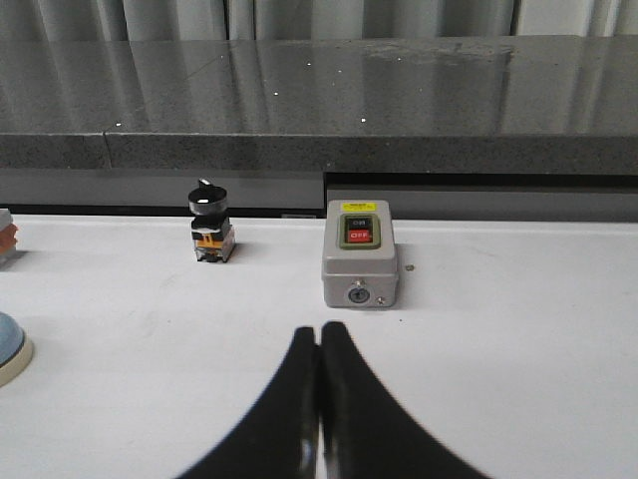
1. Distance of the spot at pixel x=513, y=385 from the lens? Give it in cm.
About 31.3cm.
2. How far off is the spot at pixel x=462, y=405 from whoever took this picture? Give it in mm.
Estimated at 302mm.
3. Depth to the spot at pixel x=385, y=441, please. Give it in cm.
Maybe 6.8cm.
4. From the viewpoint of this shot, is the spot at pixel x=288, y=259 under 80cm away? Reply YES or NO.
YES.
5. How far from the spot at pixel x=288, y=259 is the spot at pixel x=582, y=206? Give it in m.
It's about 0.297m.
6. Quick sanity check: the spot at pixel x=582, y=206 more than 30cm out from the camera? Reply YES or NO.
YES.
